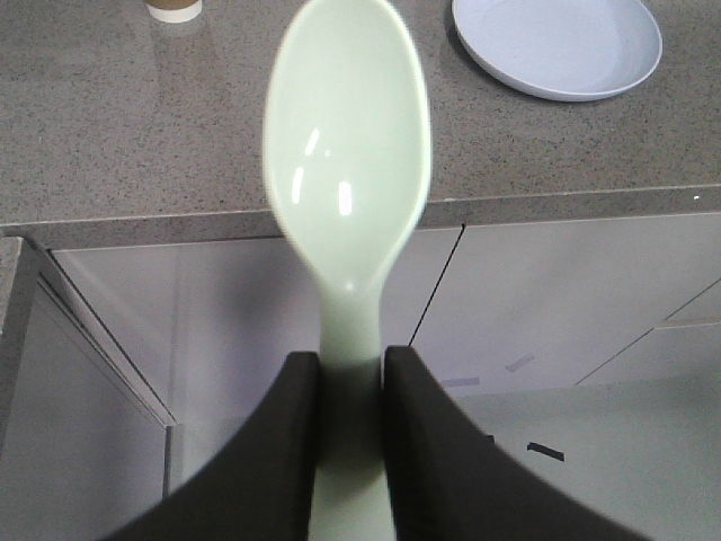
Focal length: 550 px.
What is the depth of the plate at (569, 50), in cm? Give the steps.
Physical size ≈ 20.5 cm
Opposite edges: (468, 50), (661, 50)
Size in pixels = 661 − 468 = 193 px
Depth = focal length × physical size / size in pixels = 550 × 20.5 / 193 = 58.4 cm
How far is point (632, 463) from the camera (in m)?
1.200
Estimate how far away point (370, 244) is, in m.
0.109
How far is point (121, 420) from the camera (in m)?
0.793
